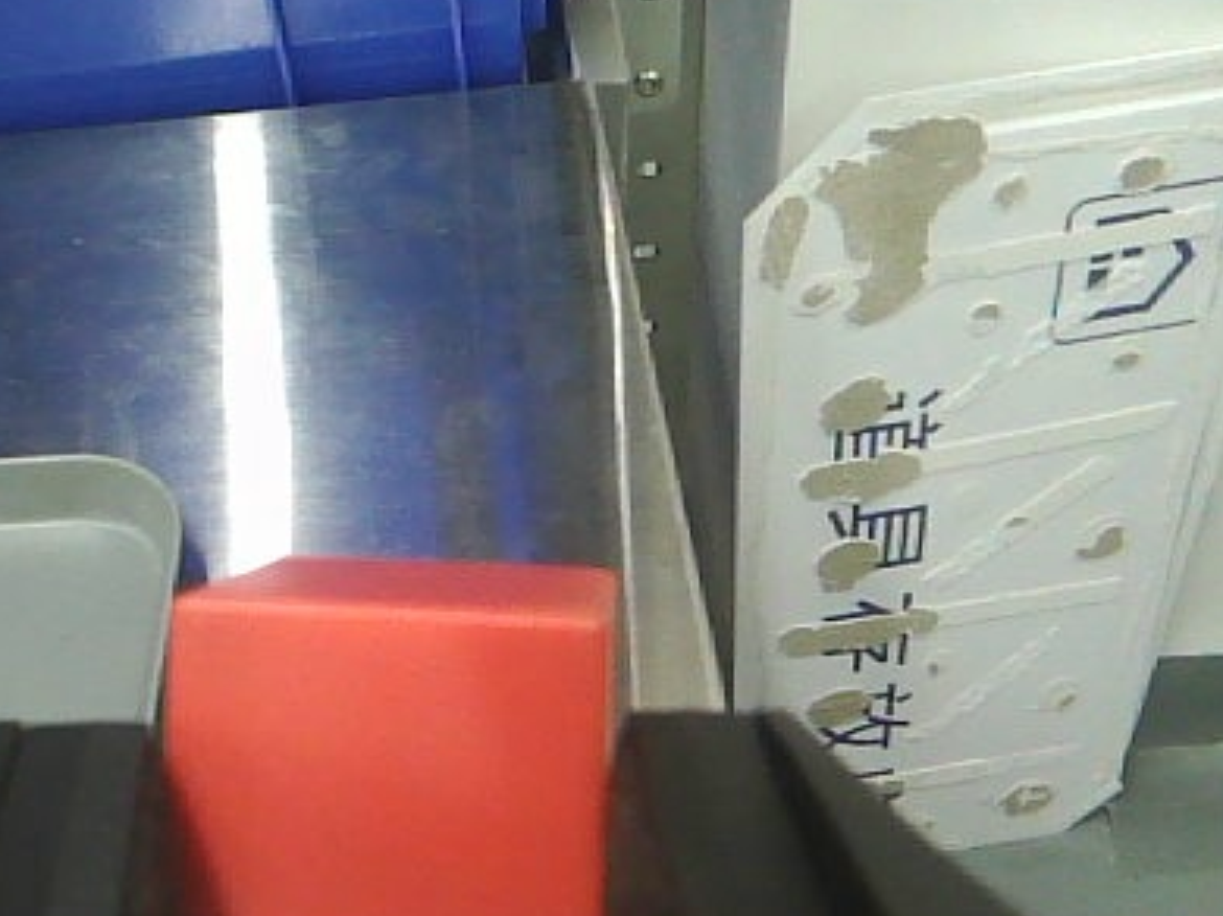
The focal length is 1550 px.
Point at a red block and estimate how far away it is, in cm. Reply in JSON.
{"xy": [381, 723], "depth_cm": 10.8}
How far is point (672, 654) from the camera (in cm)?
37.3
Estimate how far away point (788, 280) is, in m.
0.880
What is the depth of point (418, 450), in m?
0.436
